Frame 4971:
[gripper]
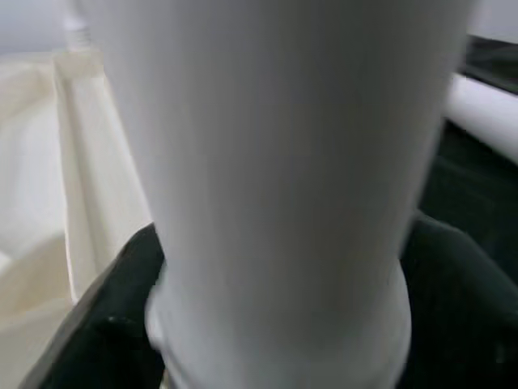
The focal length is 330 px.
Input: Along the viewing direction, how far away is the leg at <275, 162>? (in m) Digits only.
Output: 0.048
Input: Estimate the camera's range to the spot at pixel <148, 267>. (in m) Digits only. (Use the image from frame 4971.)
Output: 0.063
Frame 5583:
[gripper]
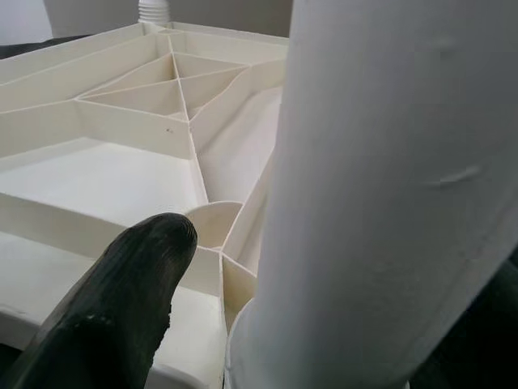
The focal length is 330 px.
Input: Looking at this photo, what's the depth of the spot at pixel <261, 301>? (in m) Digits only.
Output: 0.065
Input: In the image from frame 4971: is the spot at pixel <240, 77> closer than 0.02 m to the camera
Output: no
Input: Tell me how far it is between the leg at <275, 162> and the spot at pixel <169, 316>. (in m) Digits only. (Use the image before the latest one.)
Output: 0.035
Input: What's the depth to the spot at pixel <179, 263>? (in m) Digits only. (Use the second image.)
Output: 0.079
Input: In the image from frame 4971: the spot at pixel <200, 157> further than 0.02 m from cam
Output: yes
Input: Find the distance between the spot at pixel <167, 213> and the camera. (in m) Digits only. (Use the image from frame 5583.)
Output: 0.091
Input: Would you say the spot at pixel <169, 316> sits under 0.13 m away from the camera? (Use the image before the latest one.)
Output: yes
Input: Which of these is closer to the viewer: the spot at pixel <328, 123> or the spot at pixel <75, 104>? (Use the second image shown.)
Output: spot at pixel <328, 123>
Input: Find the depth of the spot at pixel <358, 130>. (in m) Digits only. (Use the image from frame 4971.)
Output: 0.047
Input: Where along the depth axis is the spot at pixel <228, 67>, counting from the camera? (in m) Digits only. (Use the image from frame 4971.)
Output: 0.045
